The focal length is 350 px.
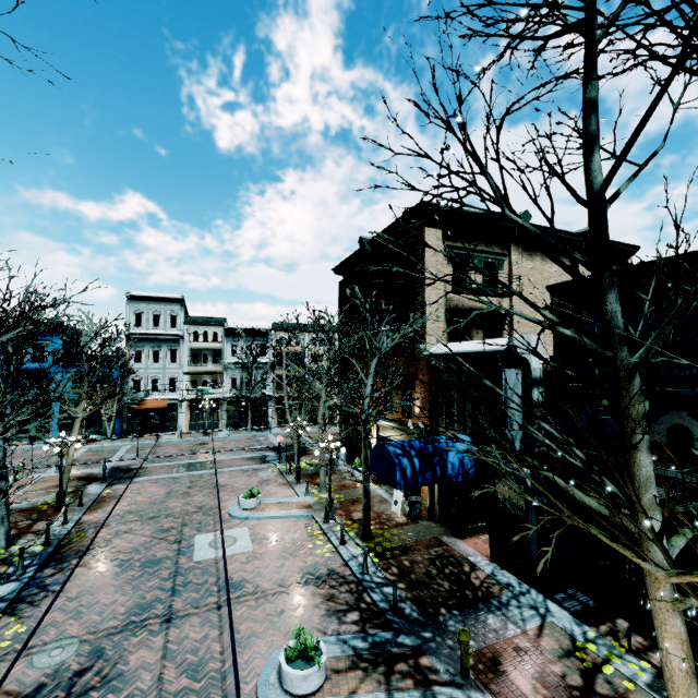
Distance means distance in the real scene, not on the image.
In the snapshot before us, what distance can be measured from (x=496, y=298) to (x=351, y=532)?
12.7 meters

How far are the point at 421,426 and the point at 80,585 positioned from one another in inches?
519

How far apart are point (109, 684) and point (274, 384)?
33.3 m

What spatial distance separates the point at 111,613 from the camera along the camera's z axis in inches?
388

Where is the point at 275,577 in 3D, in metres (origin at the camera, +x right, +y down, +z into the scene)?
(-2.43, 7.54, 11.52)

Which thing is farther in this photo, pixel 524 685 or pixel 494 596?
pixel 494 596

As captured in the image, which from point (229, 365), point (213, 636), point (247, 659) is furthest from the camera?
point (229, 365)

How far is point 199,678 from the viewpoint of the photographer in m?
7.79

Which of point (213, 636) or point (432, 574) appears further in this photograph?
point (432, 574)

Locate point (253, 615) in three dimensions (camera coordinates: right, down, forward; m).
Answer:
(-2.67, 7.46, 9.77)

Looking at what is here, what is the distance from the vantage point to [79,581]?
11.3m

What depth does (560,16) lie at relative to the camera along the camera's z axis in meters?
6.38

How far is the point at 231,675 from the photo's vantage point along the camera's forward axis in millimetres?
7875

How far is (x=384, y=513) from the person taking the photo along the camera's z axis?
16.2 meters

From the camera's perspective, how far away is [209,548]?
1337 cm

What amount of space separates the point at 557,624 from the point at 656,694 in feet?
7.03

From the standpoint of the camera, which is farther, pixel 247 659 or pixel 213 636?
pixel 213 636

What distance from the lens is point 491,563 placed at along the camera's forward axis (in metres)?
12.1

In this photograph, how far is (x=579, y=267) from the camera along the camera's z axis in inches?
765

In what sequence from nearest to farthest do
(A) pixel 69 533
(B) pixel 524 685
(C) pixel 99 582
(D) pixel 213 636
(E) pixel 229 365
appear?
(B) pixel 524 685
(D) pixel 213 636
(C) pixel 99 582
(A) pixel 69 533
(E) pixel 229 365

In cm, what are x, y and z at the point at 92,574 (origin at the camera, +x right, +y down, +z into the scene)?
(-864, 757, 1173)

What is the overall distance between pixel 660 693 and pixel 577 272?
9113mm

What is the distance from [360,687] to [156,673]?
4.65m
